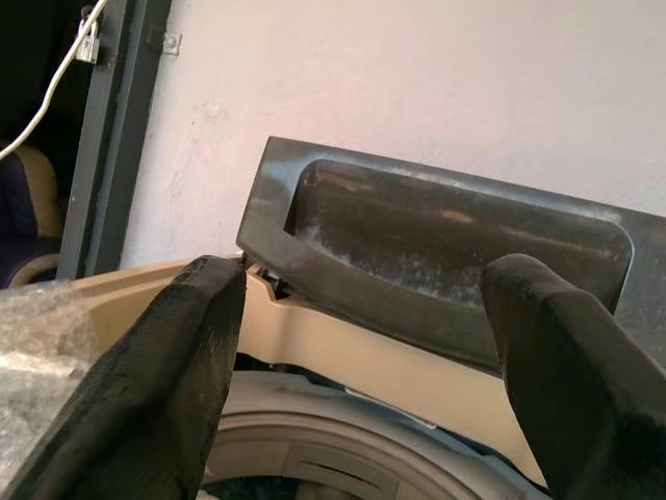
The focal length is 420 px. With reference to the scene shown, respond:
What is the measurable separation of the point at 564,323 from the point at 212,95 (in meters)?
0.664

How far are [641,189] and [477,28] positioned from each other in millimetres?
266

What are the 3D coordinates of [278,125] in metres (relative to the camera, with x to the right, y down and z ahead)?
(-0.083, -0.178, 0.621)

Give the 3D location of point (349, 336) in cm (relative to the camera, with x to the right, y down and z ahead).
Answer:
(1.5, 9.2, 42.6)

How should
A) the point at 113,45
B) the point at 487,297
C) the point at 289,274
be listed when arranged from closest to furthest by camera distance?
the point at 487,297 < the point at 289,274 < the point at 113,45

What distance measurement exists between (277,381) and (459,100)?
0.406 m

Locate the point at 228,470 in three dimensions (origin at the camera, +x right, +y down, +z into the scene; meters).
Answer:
(-0.112, 0.238, 0.444)

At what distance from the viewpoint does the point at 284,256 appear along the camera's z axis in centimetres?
43.4

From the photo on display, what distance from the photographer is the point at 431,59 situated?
1.763 ft

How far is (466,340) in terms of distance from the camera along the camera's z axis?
1.209 ft

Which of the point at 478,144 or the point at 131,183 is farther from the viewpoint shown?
the point at 131,183

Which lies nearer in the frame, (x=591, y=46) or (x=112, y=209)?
(x=591, y=46)

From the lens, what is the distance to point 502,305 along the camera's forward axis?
3.60 inches

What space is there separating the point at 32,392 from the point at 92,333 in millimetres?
62

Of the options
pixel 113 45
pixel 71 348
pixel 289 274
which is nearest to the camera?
pixel 71 348

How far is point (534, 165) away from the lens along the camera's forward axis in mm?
503

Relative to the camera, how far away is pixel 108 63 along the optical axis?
640mm

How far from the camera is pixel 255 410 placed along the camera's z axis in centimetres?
44.7

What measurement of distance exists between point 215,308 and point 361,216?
1.132ft

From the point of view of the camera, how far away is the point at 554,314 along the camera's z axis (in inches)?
2.77

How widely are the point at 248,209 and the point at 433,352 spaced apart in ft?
0.812

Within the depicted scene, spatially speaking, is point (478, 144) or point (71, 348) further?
point (478, 144)

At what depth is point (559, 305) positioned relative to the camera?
0.233 ft
